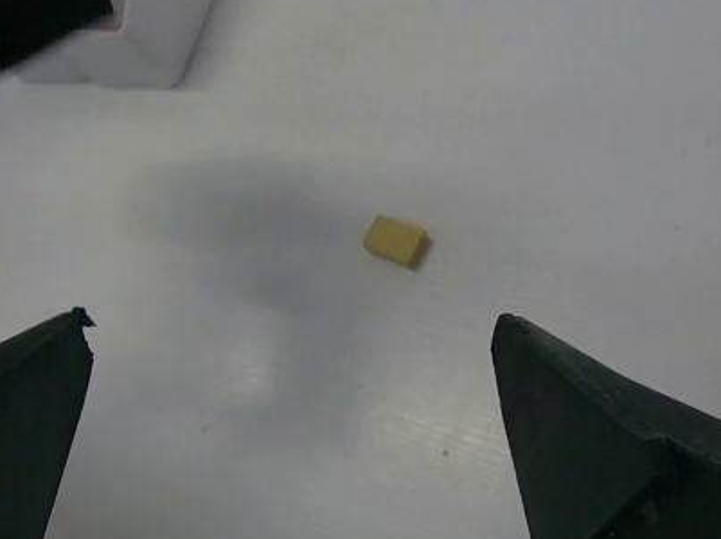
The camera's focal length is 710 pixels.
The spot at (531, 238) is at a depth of 16 in.
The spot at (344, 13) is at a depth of 20 in.
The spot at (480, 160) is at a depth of 17 in.
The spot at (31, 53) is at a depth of 11 in.
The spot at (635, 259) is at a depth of 15 in.
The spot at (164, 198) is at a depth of 20 in.
